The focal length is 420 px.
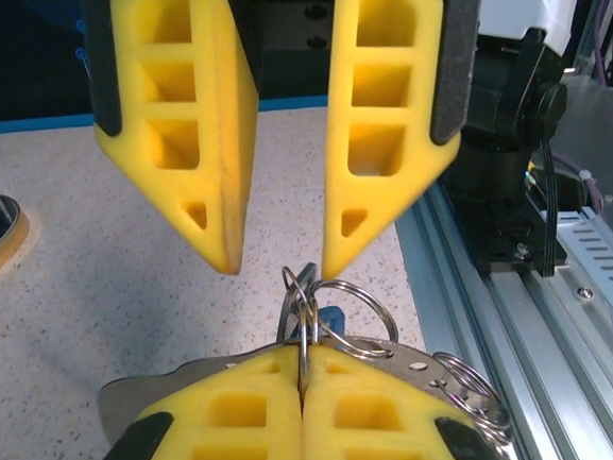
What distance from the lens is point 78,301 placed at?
342 mm

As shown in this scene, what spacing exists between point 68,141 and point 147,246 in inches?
12.36

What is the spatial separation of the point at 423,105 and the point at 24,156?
646 millimetres

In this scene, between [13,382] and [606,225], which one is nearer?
[13,382]

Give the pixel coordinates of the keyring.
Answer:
(302, 308)

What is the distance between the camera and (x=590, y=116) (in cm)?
51.5

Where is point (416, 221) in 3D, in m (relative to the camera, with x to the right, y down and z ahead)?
(0.104, -0.008, 0.392)

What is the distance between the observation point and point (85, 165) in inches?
20.80

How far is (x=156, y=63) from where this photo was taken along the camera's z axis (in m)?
0.076

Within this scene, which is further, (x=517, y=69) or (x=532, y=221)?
(x=532, y=221)

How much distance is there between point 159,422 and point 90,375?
26.8cm

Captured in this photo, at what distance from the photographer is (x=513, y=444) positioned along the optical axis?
23.7 cm

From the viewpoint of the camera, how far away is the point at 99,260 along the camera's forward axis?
379 millimetres

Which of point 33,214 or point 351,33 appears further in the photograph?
point 33,214

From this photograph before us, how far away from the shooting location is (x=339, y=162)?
7.7 centimetres

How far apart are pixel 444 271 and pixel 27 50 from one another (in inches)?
27.33

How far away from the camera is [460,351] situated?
28.3cm

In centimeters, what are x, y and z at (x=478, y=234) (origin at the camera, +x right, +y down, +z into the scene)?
(14.5, 0.3, 35.1)
